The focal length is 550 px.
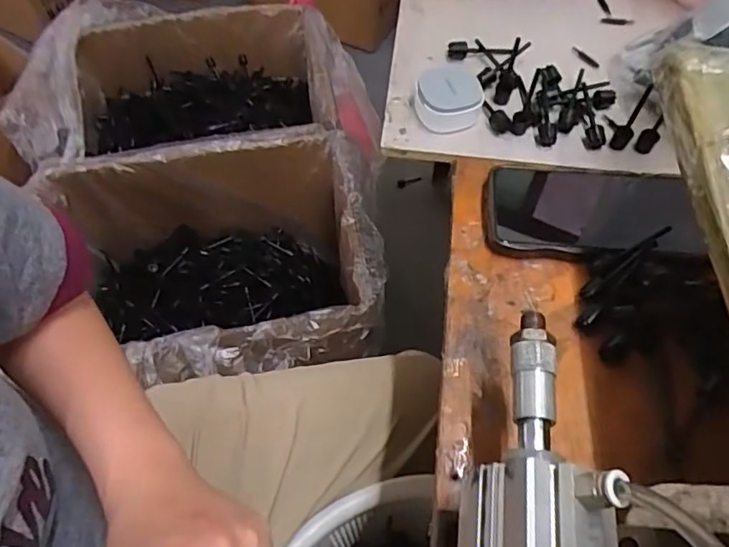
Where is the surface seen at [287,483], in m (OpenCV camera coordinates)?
(-0.066, 0.180, 0.474)

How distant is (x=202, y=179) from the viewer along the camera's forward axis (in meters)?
0.829

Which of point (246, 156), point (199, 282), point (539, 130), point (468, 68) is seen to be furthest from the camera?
point (199, 282)

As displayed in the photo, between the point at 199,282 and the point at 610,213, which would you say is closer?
the point at 610,213

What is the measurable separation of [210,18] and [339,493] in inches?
33.42

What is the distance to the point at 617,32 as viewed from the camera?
1.754 feet

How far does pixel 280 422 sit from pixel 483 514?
0.269m

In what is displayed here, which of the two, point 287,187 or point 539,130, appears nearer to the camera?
point 539,130

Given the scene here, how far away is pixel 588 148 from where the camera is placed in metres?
0.466

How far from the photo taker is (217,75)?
1.039 m

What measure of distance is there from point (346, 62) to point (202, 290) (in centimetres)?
52.2

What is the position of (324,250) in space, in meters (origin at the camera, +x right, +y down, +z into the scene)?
(-0.071, -0.040, 0.984)

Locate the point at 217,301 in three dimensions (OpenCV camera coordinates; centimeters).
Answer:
(-24.6, 4.6, 91.8)

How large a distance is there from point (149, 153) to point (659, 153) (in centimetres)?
66.4

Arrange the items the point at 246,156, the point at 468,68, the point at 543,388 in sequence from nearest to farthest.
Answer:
the point at 543,388, the point at 468,68, the point at 246,156

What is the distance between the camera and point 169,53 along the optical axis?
1021mm

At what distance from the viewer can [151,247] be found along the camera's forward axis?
3.129ft

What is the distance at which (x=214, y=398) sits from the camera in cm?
49.0

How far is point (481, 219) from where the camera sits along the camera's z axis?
431mm

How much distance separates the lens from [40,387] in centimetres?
33.0

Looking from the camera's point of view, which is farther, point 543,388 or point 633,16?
point 633,16

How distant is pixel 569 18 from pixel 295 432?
0.472m

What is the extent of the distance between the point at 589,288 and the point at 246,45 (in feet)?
2.845
